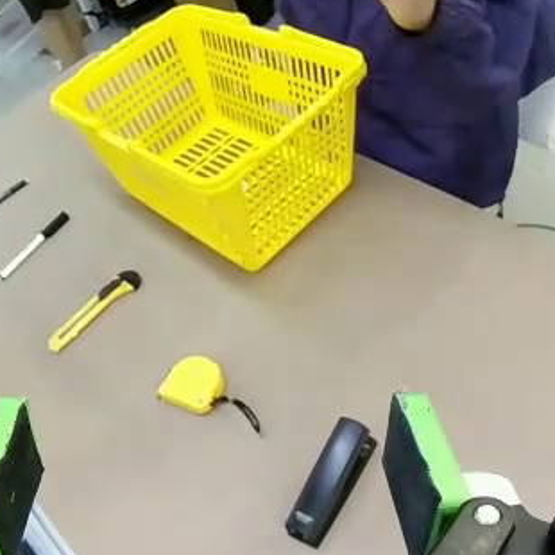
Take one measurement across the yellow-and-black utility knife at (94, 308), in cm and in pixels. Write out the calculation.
Real size ≈ 14.2 cm
Endpoints: (49, 345), (137, 274)
Size in the image = √((137 − 49)² + (345 − 274)²) = 113 px
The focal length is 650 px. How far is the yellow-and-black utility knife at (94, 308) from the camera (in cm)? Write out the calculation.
Distance from the camera = focal length × real size ÷ size in the image = 650 × 14.2 ÷ 113 = 81.7 cm
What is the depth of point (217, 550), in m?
0.549
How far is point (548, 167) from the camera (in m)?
1.884
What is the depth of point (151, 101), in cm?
93.2
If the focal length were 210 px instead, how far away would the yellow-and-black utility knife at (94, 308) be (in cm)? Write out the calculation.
Distance from the camera = focal length × real size ÷ size in the image = 210 × 14.2 ÷ 113 = 26.4 cm
